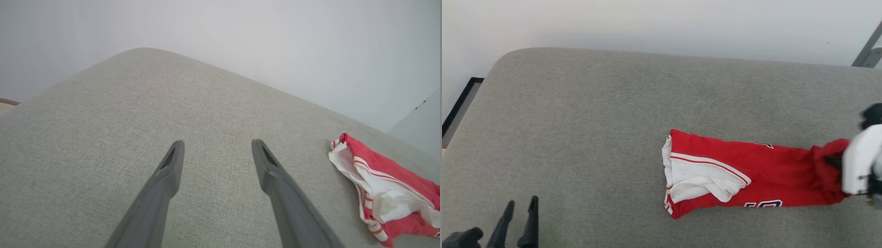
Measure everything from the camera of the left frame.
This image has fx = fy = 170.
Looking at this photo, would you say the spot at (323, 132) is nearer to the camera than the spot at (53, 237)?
No
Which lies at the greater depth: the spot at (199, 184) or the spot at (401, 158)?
The spot at (401, 158)
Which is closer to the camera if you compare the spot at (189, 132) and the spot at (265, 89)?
The spot at (189, 132)
